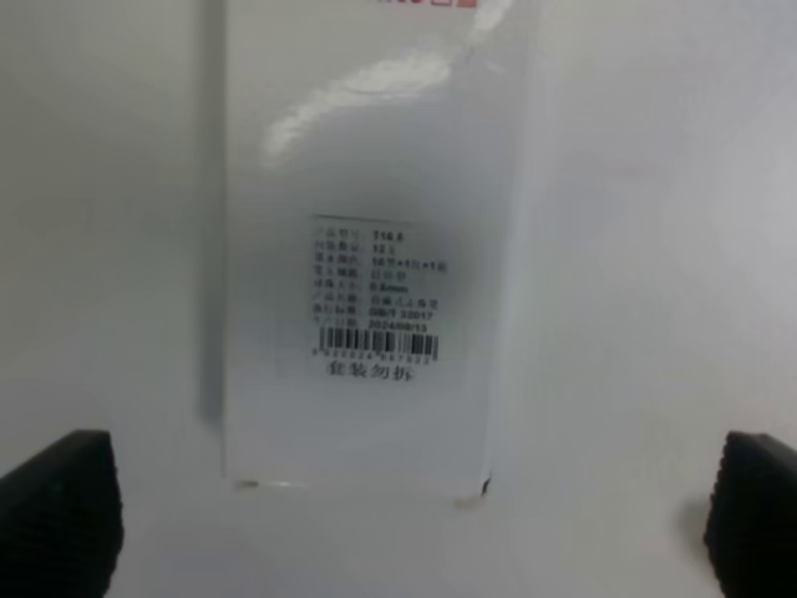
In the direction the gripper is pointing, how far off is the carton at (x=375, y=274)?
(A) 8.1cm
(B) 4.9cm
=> (A) 8.1cm
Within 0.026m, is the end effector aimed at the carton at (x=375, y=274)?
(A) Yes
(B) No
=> (A) Yes
